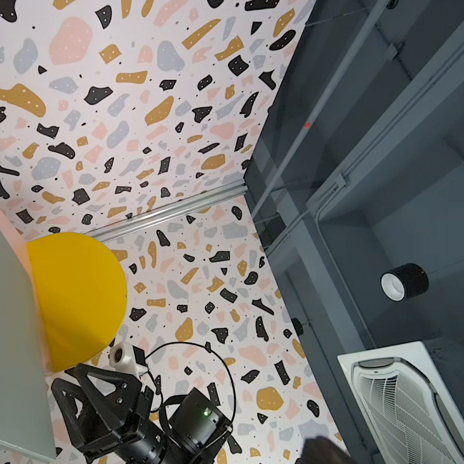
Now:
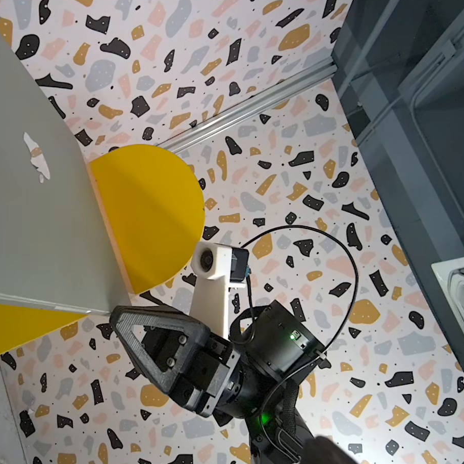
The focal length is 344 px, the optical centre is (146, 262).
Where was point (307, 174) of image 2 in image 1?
[224, 270]
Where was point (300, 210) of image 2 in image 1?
[217, 301]
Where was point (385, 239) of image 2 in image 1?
[287, 333]
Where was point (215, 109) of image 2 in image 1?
[149, 206]
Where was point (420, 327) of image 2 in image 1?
[316, 415]
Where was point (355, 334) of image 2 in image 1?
[262, 420]
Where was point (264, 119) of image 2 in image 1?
[190, 219]
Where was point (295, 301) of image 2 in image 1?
[211, 385]
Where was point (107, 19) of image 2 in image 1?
[56, 128]
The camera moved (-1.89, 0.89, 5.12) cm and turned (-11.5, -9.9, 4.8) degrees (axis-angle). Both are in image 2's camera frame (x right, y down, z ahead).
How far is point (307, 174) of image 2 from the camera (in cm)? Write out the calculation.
Match in image 1: (224, 270)
Lens distortion: small, but non-square pixels can throw off triangulation
Depth ≈ 77.0 cm
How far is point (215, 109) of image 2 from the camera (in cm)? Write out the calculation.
Match in image 1: (149, 206)
Lens distortion: small, but non-square pixels can throw off triangulation
Depth ≈ 74.8 cm
